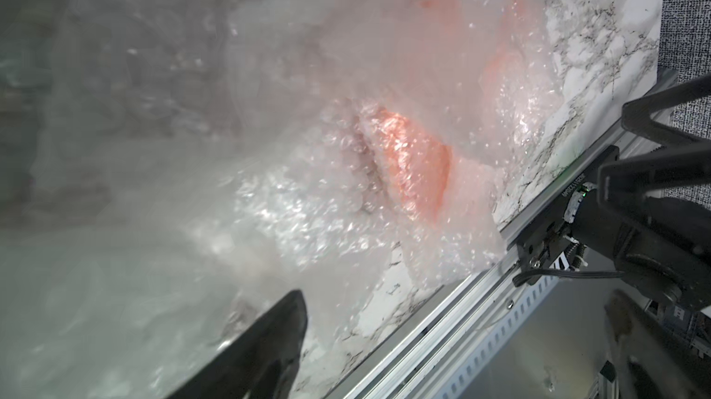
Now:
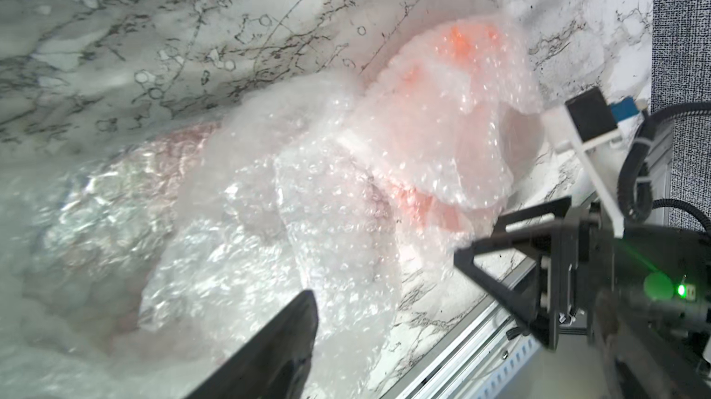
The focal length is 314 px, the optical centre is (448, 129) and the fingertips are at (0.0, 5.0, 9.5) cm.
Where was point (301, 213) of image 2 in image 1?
[265, 103]
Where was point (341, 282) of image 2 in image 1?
[319, 202]
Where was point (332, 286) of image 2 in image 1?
[307, 205]
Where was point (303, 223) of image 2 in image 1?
[267, 118]
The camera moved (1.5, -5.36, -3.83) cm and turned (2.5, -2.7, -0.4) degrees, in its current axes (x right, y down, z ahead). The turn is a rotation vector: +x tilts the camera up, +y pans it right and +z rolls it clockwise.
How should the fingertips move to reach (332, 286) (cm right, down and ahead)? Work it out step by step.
Match in image 1: (307, 205)
Lens distortion: small, but non-square pixels can throw off triangulation
Depth by eye ≈ 17.3 cm
Right of the camera ≈ -6.4 cm
Down from the camera ≈ 8.2 cm
From the fingertips = (right, down, depth) - fingertips = (-6.4, 8.2, 17.3) - (0.0, 5.0, 9.5) = (-6.4, 3.2, 7.8) cm
Between the fingers? no
